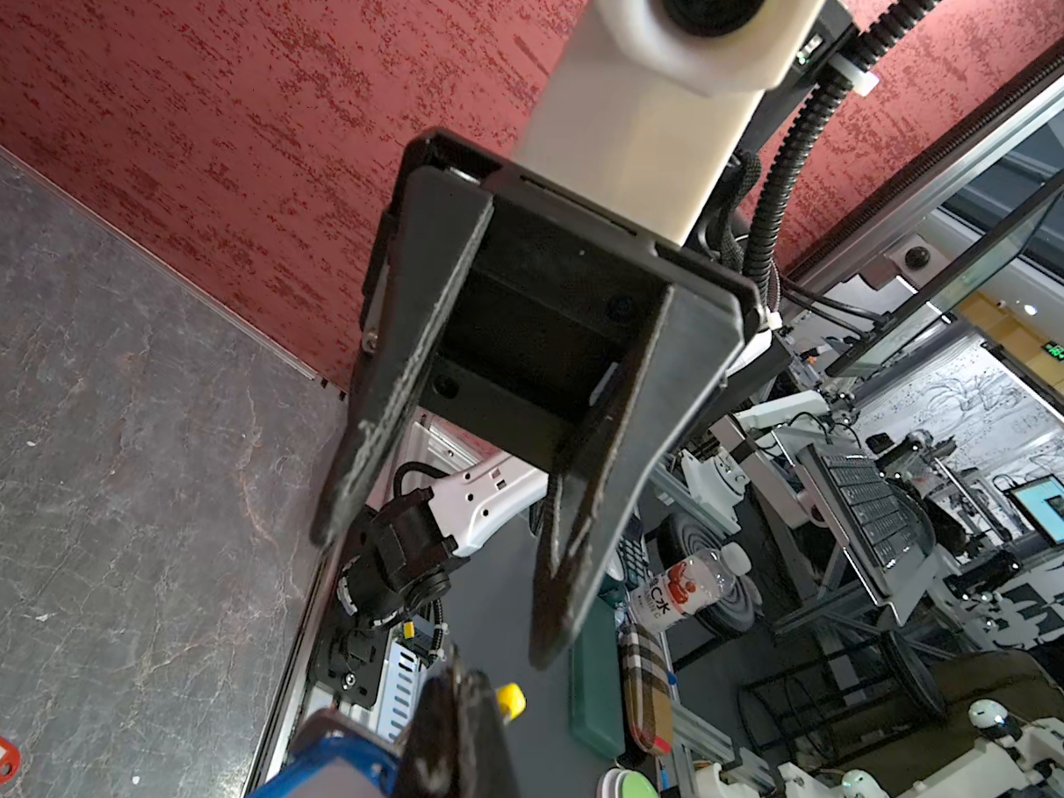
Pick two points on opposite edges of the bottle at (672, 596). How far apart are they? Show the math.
Real size ≈ 18.1 cm
Edges: (633, 620), (744, 553)
Size in the image = √((744 - 633)² + (620 - 553)²) = 130 px
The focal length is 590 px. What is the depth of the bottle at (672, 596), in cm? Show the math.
Distance from the camera = focal length × real size / size in the image = 590 × 18.1 / 130 = 82.1 cm
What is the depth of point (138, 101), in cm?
68.5
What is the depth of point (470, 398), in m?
0.171
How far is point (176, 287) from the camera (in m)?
0.711
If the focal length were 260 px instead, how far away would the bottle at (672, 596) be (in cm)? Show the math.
Distance from the camera = focal length × real size / size in the image = 260 × 18.1 / 130 = 36.2 cm
